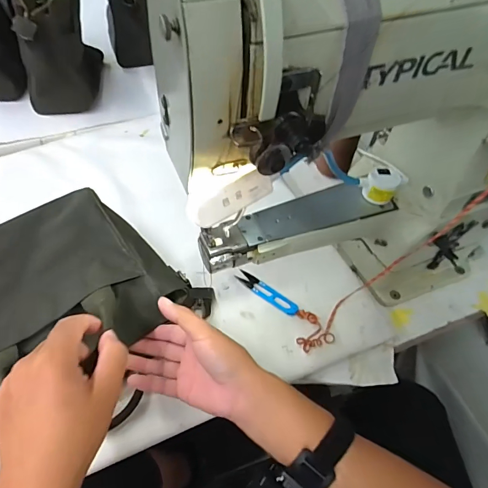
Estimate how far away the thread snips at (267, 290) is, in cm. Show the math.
Edges: (237, 274), (297, 313)
Real size: about 10.2 cm
Size in pixels = sqrt((297 - 237)^2 + (313 - 274)^2) = 72 px
Focal length: about 380 px
Distance = focal length * real size / size in pixels = 380 * 10.2 / 72 = 53.8 cm
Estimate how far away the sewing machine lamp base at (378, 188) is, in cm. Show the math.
Edges: (360, 182), (403, 182)
Real size: about 5.1 cm
Size in pixels = 403 - 360 = 43 px
Distance = focal length * real size / size in pixels = 380 * 5.1 / 43 = 45.1 cm
